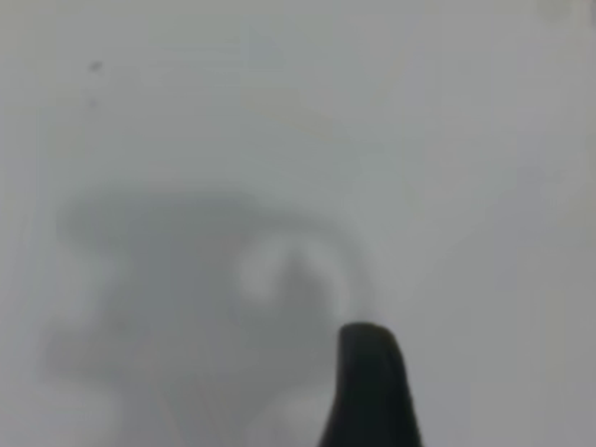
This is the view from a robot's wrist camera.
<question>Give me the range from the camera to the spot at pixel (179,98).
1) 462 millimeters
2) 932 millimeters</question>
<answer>1</answer>
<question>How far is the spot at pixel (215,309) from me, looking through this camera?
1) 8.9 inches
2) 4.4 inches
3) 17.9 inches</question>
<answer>3</answer>
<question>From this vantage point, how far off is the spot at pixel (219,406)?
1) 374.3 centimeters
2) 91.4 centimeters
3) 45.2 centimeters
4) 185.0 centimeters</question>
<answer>3</answer>
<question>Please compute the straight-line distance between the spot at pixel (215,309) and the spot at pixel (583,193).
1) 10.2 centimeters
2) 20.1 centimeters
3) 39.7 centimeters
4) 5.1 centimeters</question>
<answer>2</answer>
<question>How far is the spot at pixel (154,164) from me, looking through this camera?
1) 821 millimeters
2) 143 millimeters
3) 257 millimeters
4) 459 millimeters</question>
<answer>4</answer>
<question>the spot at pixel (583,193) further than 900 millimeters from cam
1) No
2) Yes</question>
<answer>1</answer>
